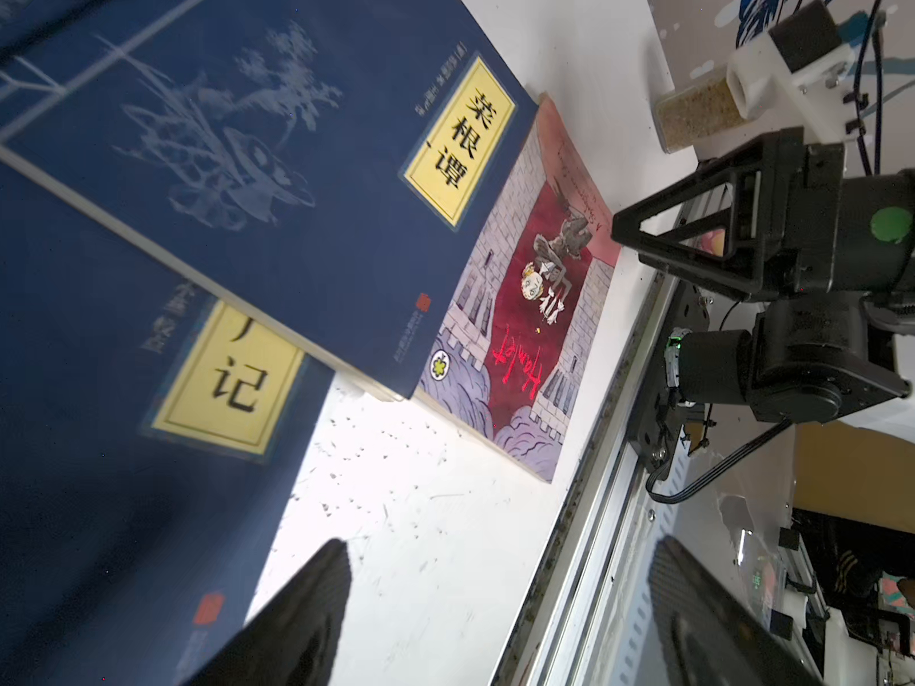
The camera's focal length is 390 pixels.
### Determine whether the navy book at <136, 408> is within 180 millimetres of the end-effector fingertips. Reply YES or NO.
YES.

